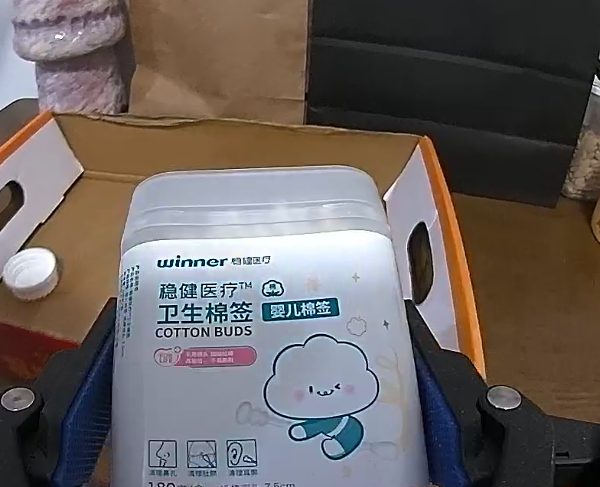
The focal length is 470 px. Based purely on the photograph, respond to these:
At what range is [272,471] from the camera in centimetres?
7.6

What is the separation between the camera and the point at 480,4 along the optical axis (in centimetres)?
31.9

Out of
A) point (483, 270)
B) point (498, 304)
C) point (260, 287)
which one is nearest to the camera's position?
point (260, 287)

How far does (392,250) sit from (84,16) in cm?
43.7

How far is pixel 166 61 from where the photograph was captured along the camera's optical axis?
456 millimetres

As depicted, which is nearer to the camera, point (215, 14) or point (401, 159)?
point (401, 159)

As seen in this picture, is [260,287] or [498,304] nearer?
[260,287]

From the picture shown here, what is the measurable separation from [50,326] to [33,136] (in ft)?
0.557

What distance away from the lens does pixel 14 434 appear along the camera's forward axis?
0.203 ft

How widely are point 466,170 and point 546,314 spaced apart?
159 millimetres

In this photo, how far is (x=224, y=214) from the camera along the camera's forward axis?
0.330ft

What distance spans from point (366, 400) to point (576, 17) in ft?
1.211

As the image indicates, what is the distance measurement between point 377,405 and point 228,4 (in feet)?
1.355

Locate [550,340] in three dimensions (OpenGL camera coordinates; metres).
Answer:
(0.172, -0.071, -0.287)

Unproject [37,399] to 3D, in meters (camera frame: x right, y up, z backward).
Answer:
(-0.045, -0.029, -0.071)

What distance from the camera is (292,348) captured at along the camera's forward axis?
87 mm

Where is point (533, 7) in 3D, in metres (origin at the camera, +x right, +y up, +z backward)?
(0.193, 0.181, -0.308)

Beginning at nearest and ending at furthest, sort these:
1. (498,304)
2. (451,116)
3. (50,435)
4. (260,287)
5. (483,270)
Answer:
(50,435)
(260,287)
(498,304)
(483,270)
(451,116)

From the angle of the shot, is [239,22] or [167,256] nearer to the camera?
[167,256]

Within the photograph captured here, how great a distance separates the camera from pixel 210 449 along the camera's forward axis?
76 mm

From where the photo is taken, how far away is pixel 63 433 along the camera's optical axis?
2.65 inches

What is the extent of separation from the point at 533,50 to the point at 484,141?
9.2 centimetres

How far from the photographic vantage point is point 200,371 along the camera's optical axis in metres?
0.083
